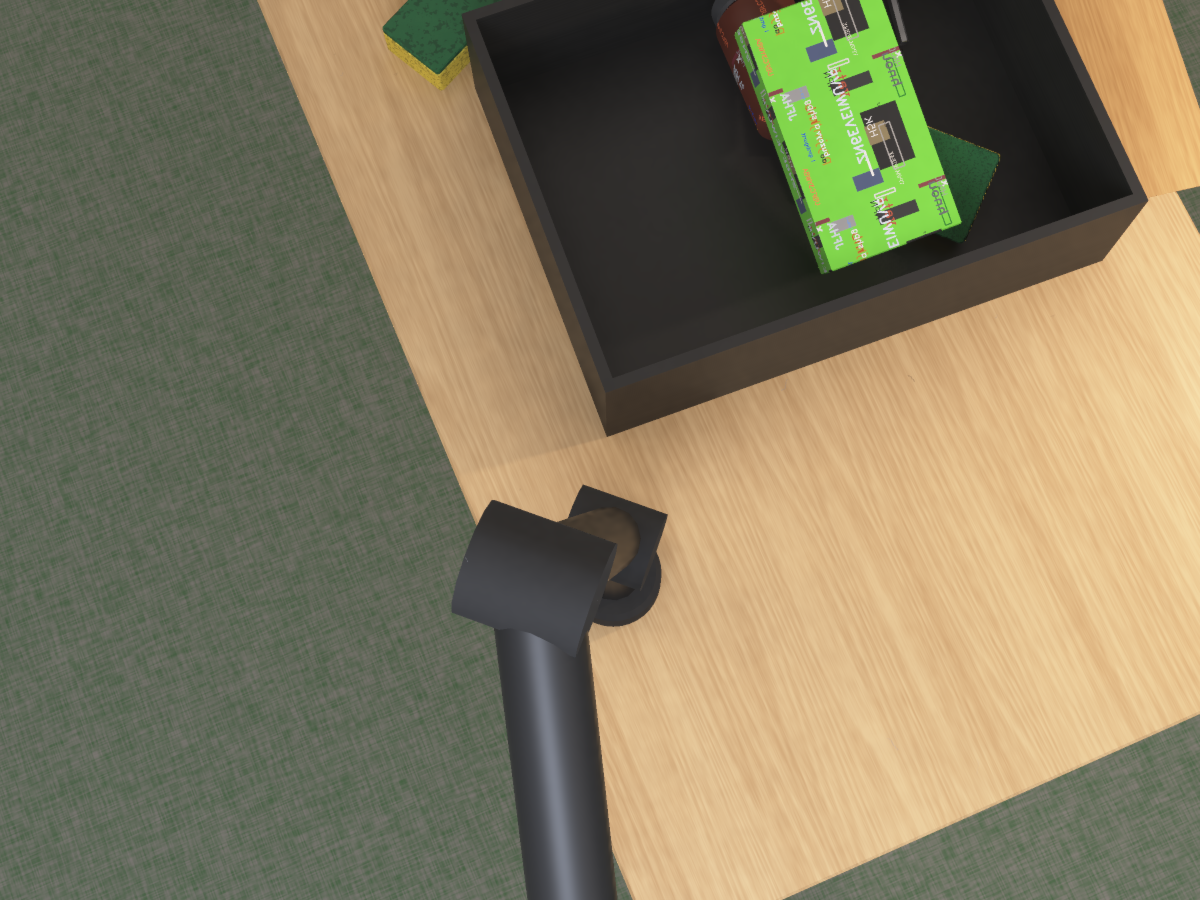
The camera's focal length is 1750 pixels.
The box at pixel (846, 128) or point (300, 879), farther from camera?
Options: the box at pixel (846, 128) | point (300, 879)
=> point (300, 879)
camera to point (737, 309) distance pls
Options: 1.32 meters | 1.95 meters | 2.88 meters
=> 1.32 meters
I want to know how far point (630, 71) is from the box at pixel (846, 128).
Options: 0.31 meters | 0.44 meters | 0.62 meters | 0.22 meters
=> 0.22 meters
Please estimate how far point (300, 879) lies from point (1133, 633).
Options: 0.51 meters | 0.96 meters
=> 0.96 meters
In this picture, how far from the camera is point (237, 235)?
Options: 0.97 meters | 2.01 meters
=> 2.01 meters
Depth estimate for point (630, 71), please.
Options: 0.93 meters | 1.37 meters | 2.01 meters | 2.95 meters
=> 1.37 meters
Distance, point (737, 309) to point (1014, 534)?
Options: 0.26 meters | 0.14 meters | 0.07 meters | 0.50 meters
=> 0.26 meters
